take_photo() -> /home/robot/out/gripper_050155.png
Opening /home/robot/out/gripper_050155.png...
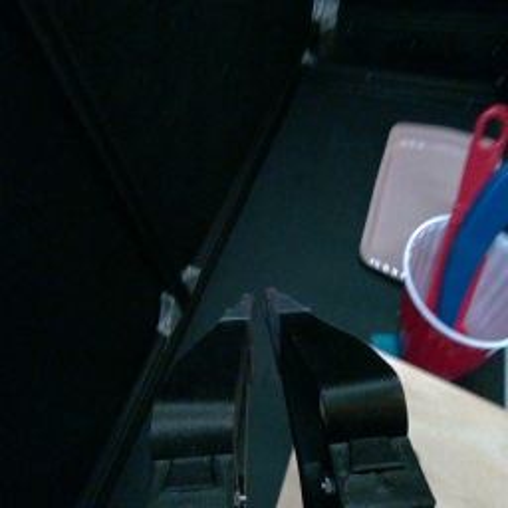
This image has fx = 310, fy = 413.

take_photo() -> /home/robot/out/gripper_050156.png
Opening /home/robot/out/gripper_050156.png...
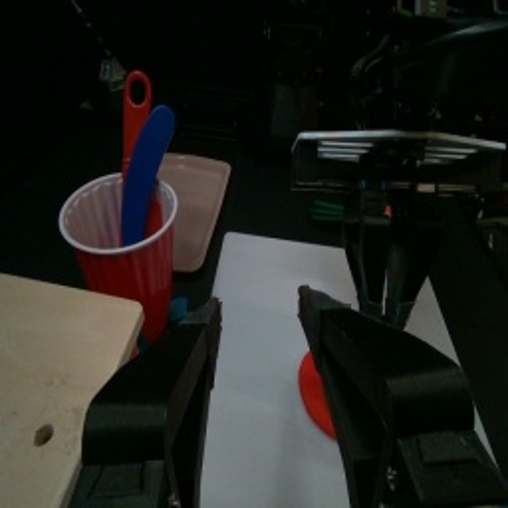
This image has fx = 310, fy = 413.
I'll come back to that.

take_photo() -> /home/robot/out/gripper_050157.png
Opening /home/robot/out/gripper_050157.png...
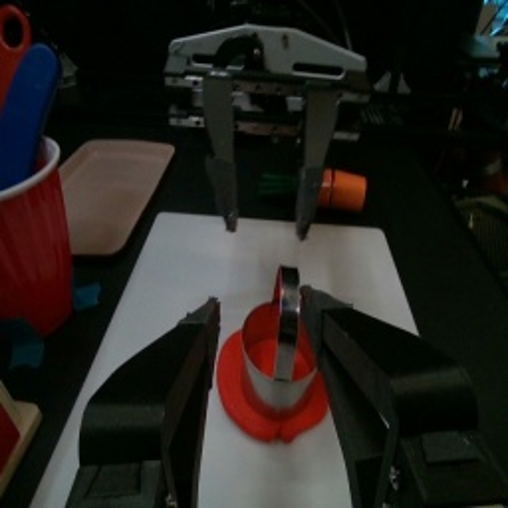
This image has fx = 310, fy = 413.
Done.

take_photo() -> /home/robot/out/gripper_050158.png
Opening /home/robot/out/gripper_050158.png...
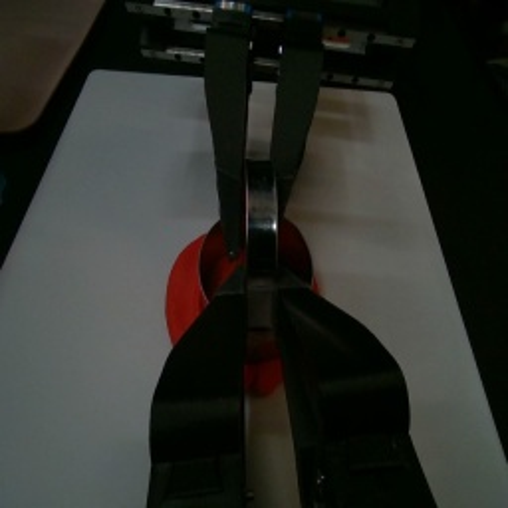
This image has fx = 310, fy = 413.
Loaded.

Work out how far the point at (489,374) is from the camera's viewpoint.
about 190mm
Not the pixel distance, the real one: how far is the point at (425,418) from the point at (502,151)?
about 208mm
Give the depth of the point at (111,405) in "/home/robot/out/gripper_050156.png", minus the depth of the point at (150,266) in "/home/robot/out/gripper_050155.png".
-273mm
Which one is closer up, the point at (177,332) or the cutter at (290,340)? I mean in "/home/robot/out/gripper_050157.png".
the point at (177,332)
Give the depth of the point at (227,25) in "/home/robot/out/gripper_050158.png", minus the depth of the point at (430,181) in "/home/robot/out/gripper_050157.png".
-279mm
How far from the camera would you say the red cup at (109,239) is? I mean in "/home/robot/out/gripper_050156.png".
about 305mm
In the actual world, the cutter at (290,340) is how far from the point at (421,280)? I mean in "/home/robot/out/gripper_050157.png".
about 205mm
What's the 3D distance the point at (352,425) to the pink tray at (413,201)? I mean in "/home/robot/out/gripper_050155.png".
about 401mm
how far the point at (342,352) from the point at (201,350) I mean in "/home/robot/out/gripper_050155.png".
about 41mm
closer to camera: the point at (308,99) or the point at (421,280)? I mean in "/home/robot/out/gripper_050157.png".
the point at (308,99)
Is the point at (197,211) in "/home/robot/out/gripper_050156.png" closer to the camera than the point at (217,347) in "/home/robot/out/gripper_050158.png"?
no
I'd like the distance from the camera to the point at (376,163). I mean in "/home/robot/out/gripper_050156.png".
about 215mm
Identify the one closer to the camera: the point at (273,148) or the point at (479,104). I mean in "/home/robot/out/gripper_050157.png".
the point at (273,148)
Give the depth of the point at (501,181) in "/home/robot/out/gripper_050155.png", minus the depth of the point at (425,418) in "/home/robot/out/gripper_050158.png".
64mm
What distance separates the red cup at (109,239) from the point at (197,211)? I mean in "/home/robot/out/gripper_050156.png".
about 158mm
